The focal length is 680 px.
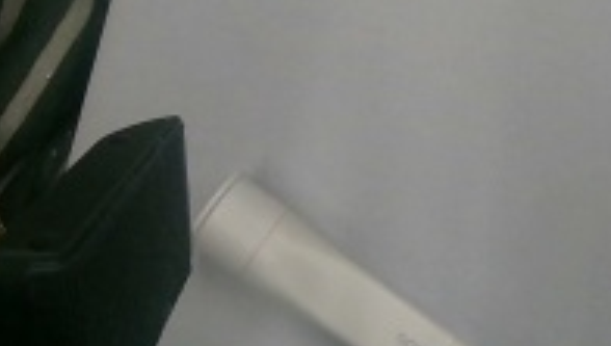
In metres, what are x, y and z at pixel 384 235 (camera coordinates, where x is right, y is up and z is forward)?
(0.025, -0.019, 0.211)

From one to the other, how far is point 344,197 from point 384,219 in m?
0.014

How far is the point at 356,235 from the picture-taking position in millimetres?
210

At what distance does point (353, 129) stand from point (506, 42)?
6.2cm

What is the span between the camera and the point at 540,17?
22.8 centimetres

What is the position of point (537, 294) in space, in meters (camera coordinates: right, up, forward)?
(0.072, -0.037, 0.210)

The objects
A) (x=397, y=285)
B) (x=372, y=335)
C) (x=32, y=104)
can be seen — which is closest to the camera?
(x=372, y=335)

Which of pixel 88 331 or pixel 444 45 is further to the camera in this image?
pixel 444 45

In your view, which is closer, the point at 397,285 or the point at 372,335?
the point at 372,335

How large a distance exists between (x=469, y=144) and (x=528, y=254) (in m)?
0.039

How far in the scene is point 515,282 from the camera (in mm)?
210

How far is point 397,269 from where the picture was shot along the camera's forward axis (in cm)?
20.9

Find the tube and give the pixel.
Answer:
(341, 294)

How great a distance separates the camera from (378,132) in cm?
21.7

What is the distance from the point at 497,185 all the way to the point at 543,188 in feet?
0.051

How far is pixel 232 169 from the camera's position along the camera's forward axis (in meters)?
0.212

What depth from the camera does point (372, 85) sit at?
220 millimetres

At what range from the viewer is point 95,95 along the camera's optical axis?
0.213m
